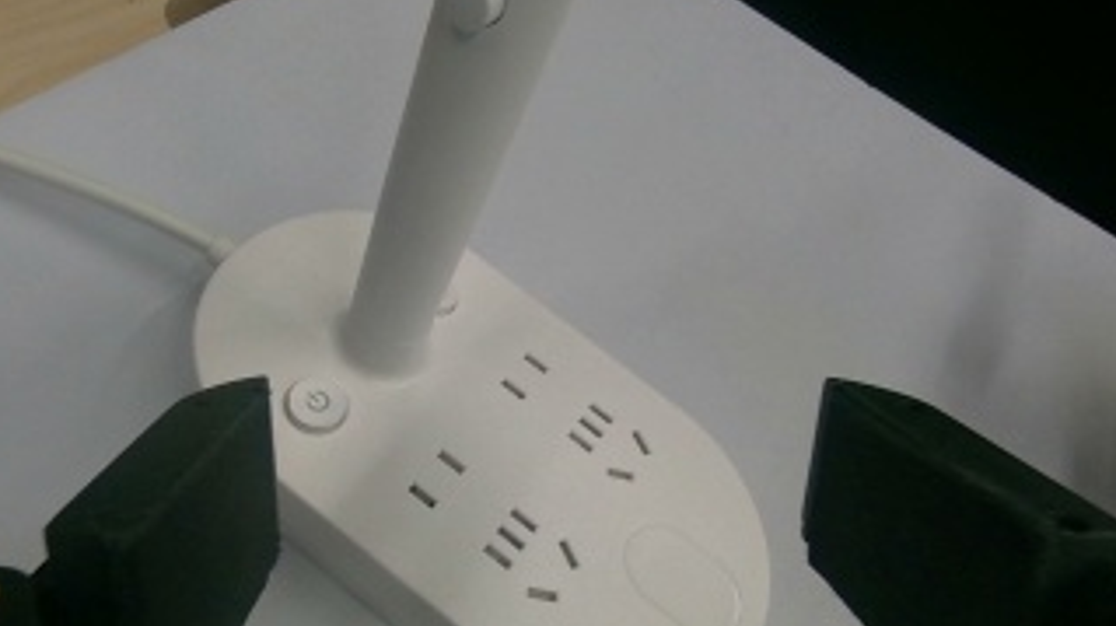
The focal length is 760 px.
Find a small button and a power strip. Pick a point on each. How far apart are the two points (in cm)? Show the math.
Small button: at (680, 578), depth ≈ 20.2 cm
Power strip: at (516, 501), depth ≈ 20.0 cm
Gap in the image plane ≈ 4.9 cm
Depth gap = 20.2 - 20.0 = 0.2 cm
Total distance = √(gap in the image plane² + depth gap²) = √(4.9² + 0.2²) = 4.9 cm
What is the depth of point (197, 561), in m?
0.075
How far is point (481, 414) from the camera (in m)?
0.211
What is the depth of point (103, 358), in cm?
22.0
